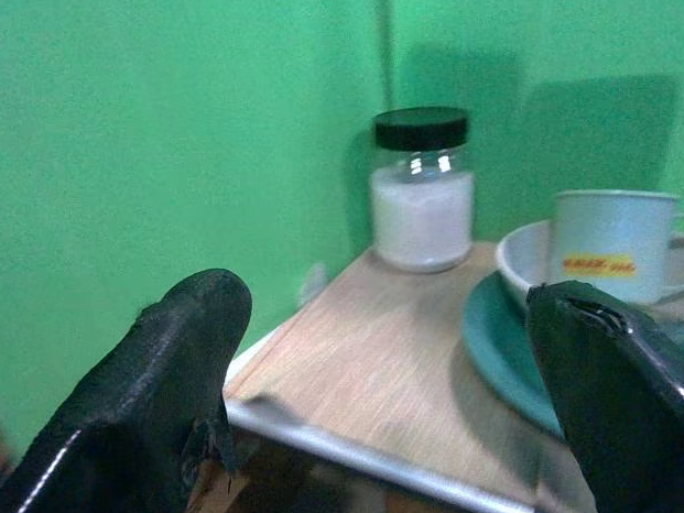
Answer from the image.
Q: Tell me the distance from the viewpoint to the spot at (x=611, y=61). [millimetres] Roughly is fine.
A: That's 407 mm.
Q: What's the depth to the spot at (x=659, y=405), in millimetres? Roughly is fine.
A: 60 mm or so.
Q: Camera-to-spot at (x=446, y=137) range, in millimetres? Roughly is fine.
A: I'd estimate 419 mm.
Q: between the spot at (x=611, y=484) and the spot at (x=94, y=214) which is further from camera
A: That would be the spot at (x=94, y=214).
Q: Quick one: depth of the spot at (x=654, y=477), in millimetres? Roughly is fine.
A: 62 mm.
